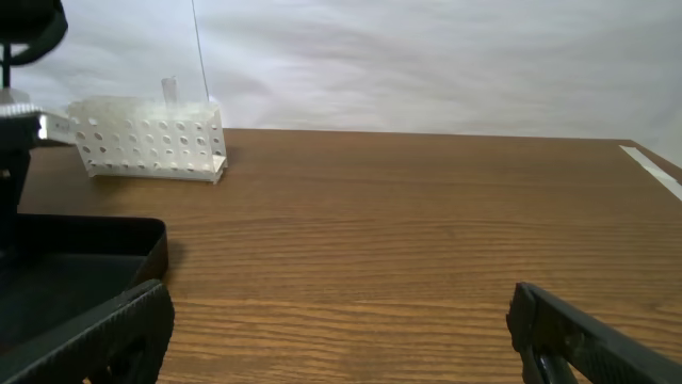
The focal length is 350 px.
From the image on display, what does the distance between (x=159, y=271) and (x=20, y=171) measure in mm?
139

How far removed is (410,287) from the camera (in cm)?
32.8

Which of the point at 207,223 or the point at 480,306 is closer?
the point at 480,306

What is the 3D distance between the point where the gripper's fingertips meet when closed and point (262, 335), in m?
0.206

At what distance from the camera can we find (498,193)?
472 mm

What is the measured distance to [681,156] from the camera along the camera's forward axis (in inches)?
25.91

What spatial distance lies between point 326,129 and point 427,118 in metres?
0.181

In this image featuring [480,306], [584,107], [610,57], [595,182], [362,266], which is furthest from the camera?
[584,107]

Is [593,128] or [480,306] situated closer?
[480,306]

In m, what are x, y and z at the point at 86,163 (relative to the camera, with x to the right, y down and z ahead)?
(-0.338, -0.042, 0.463)

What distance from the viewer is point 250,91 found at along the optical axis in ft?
1.941

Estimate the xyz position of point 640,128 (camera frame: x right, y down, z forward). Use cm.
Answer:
(54.5, -12.1, 62.6)

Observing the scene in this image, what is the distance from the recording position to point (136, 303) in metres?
0.085

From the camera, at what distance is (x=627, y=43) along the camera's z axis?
0.546m

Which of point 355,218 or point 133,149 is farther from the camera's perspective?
point 133,149

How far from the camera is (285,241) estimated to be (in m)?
0.375

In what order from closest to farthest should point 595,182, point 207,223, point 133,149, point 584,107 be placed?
1. point 207,223
2. point 133,149
3. point 595,182
4. point 584,107

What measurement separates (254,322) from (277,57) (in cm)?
42.8

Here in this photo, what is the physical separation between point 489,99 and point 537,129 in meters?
0.115

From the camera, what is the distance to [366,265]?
35.0cm

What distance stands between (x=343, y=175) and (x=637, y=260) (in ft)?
1.155

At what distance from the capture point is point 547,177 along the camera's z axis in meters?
0.513

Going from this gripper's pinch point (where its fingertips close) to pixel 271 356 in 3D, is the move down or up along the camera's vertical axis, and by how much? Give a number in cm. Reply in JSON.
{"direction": "down", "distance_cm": 9.2}

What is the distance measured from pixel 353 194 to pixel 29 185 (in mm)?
421

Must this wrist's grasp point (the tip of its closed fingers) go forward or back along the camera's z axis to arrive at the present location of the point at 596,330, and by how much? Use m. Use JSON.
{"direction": "back", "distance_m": 0.029}

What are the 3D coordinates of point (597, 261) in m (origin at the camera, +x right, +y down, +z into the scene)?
(0.272, 0.070, 0.366)

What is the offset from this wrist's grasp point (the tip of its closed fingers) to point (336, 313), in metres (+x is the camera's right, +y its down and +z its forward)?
(-0.003, 0.071, 0.201)
